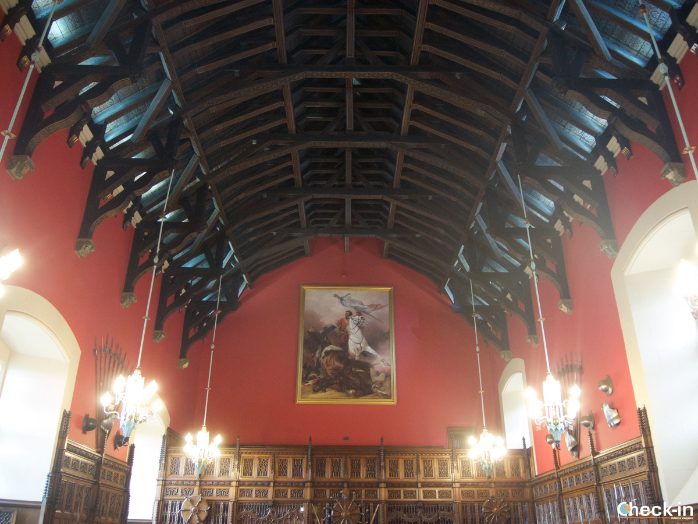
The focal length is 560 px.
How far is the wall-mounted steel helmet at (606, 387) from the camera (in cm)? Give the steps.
Opposite edges: (606, 375), (606, 395)
Actual size ≈ 28.0 cm
Size in pixels = 395 - 375 = 20 px
Depth = focal length * actual size / size in pixels = 560 * 28.0 / 20 = 784.0 cm
